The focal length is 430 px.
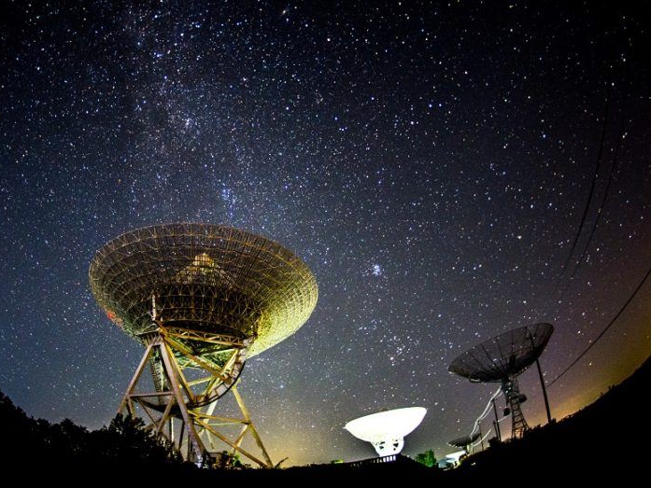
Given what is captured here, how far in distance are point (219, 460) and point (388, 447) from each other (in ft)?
58.4

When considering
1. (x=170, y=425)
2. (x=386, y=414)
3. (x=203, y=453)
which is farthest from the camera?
(x=386, y=414)

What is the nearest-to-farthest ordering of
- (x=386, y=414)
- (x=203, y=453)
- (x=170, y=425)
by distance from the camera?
(x=203, y=453) → (x=170, y=425) → (x=386, y=414)

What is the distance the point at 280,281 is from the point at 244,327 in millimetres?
3228

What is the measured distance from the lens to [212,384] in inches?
892

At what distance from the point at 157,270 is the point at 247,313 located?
5.30 metres

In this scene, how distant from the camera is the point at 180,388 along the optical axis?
812 inches

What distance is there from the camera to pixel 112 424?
13.7 meters

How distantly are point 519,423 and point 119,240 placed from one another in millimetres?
22844

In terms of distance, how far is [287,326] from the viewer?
24881mm

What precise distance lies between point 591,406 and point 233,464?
47.5ft

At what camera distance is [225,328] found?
22.7 metres

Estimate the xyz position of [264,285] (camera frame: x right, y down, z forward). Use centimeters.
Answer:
(-318, 216, 2263)

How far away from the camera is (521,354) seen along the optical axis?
2233 centimetres

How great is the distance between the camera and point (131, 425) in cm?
1385

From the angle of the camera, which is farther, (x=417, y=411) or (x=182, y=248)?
(x=417, y=411)

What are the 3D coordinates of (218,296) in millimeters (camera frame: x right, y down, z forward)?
(-5486, 2676, 22048)

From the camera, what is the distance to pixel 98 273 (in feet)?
68.2

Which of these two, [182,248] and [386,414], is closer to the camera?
[182,248]

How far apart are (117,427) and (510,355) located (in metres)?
18.7

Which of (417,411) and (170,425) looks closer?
(170,425)

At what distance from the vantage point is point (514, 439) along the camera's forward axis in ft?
46.1

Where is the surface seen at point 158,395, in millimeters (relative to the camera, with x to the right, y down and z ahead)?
(-7758, 7025, 20039)
